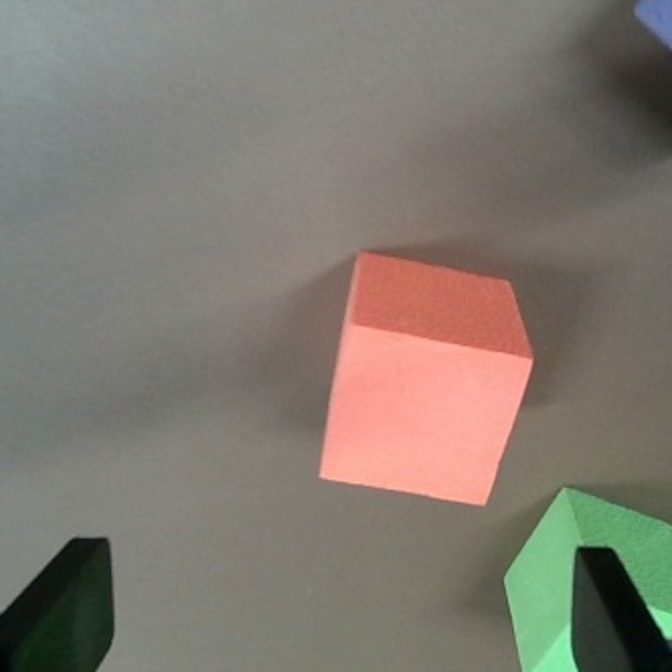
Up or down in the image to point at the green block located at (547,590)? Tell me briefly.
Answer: Needs to go down.
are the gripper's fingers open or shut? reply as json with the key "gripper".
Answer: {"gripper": "open"}
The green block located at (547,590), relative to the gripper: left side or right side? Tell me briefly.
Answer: The green block located at (547,590)? right.
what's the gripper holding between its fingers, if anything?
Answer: nothing between its fingers
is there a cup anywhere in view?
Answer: no, there's no cup in view.
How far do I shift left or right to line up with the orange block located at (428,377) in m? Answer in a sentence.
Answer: It comes to 0.021 meters right.
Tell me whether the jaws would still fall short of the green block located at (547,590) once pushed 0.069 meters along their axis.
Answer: Yes
